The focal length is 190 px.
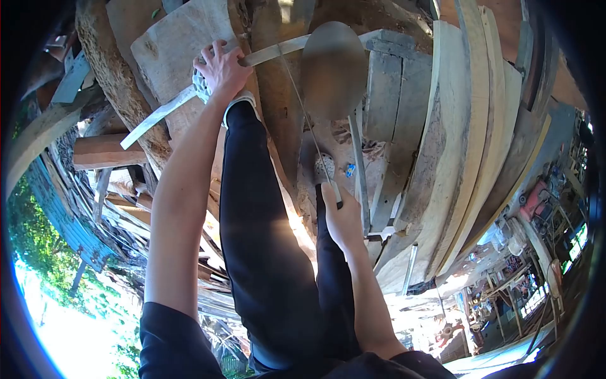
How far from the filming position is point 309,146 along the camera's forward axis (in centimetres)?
103.2

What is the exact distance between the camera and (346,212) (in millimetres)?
356

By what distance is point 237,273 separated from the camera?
211 mm

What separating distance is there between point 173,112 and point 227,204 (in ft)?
1.347

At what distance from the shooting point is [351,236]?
0.350 meters

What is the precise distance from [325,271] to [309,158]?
0.627m

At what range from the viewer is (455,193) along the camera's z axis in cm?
32.3

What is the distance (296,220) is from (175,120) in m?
0.678

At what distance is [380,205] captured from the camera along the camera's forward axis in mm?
479

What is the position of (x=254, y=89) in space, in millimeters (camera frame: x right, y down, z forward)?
(-143, -300, 487)

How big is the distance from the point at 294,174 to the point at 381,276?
563 millimetres

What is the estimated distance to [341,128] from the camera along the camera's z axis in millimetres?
970

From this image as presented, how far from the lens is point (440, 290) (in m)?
3.358

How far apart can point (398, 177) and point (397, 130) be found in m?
0.121

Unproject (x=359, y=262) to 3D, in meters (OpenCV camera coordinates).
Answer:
(0.106, 0.131, 0.342)

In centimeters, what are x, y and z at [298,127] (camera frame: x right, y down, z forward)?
(-2.0, -25.3, 71.1)

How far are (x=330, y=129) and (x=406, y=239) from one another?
2.387ft

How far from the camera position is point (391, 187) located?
44.2cm
